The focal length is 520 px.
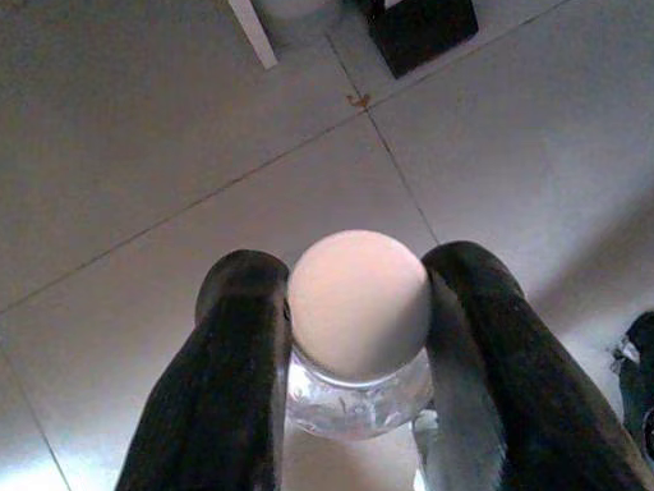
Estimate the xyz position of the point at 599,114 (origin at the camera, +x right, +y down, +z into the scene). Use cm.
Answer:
(32.4, -15.5, 62.8)

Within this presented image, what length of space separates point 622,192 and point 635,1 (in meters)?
0.226

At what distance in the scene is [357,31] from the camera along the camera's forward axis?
0.651 m

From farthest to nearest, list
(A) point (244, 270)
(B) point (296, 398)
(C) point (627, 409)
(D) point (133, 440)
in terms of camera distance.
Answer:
1. (C) point (627, 409)
2. (B) point (296, 398)
3. (A) point (244, 270)
4. (D) point (133, 440)

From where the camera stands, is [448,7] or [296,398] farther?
[448,7]

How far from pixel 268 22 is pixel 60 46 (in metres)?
0.308

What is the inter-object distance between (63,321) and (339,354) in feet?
2.288

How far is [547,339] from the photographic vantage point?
70mm

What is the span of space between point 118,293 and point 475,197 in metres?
0.468

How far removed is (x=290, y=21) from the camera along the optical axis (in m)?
0.611

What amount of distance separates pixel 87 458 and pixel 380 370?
0.722 m

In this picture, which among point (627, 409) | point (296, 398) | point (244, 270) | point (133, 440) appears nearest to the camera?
point (133, 440)

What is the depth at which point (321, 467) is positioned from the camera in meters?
0.643

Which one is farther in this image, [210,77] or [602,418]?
[210,77]

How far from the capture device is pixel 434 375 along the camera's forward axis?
0.089 m

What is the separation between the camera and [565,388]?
0.063 metres

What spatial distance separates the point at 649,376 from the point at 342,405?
611 mm

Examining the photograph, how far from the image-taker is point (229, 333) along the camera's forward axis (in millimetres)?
70

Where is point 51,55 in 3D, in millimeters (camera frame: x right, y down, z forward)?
(-370, -255, 699)

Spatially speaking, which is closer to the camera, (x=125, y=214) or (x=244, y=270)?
(x=244, y=270)

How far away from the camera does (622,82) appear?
2.056ft

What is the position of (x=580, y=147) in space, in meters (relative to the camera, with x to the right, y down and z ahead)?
(0.301, -0.116, 0.628)

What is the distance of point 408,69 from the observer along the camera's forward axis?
0.636 metres
